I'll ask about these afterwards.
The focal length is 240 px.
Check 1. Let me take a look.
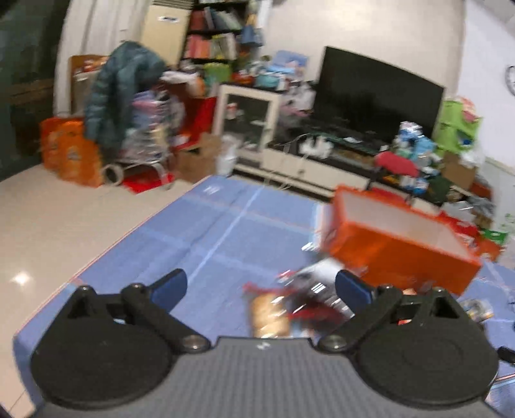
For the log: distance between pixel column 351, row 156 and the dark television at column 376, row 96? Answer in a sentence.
It comes to 1.8 ft.

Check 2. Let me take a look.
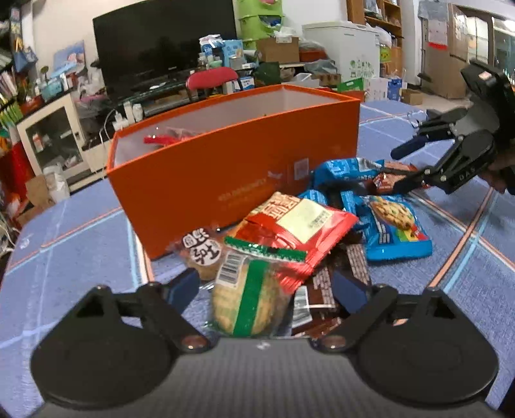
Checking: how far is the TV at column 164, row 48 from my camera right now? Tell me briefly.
Approximately 4.2 ft.

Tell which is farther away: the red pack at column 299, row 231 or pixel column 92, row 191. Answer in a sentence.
Pixel column 92, row 191 is the farther one.

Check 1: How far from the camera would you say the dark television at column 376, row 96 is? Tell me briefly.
Close to 5.1 ft.

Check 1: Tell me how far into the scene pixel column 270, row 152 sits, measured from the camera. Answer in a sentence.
Pixel column 270, row 152 sits about 5.5 ft away.

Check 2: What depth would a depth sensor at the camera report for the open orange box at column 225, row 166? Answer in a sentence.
That's 0.7 ft.

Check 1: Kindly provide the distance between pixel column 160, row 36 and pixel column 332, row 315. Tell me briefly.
Just about 8.1 ft.

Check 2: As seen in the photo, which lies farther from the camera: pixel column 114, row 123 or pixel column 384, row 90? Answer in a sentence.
Pixel column 384, row 90 is the more distant one.

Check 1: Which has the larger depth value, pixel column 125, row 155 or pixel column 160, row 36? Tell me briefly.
Farther: pixel column 160, row 36

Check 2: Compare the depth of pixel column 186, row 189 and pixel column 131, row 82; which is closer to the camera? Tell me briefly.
pixel column 186, row 189

